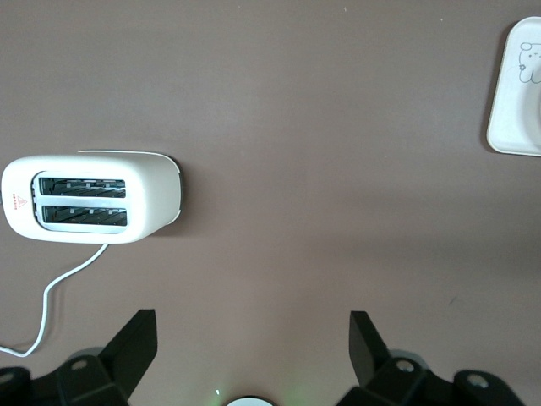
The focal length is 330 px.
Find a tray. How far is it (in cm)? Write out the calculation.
Pixel: (515, 94)
Edge pixels: (513, 26), (513, 154)
Size in pixels = 154 − 26 = 128 px
True size ≈ 21.2 cm
Distance from the camera = focal length × true size / size in pixels = 330 × 21.2 / 128 = 54.7 cm
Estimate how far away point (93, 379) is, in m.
0.100
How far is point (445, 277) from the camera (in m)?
0.630
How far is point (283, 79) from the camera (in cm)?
57.9
